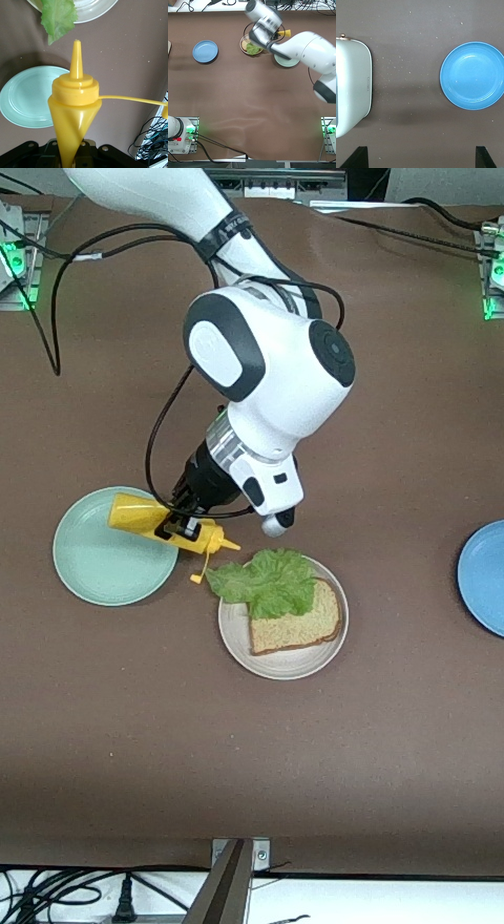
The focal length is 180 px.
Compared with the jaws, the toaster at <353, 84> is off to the left.
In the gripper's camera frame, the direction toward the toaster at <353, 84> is up.
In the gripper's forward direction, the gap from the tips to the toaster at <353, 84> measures 9.6 in.
